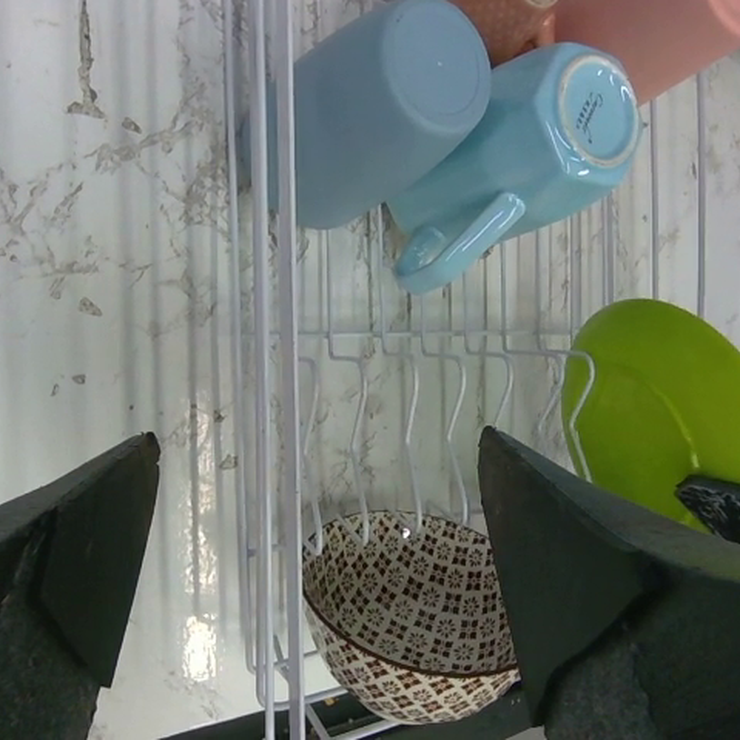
Would turning the camera to the left make the lime-green plate seen at <679, 407> drift toward the edge of the frame?
a: yes
b: no
Answer: a
To move the light-blue mug seen at <552, 145> closer to the middle of the picture, which way would it have to go, left or right?
a: left
b: right
Answer: a
